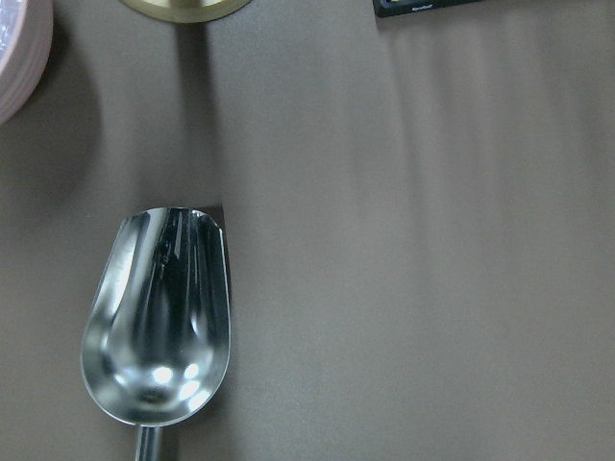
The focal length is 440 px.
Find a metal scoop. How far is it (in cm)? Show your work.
Pixel: (155, 346)
Opposite edges: (84, 334), (229, 334)
Apparent size = 229 − 84 = 145 px
Physical size ≈ 9.5 cm
Depth = focal length × physical size ÷ apparent size = 440 × 9.5 ÷ 145 = 28.8 cm
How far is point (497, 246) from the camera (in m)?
0.35
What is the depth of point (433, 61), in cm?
34.3
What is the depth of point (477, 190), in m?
0.35
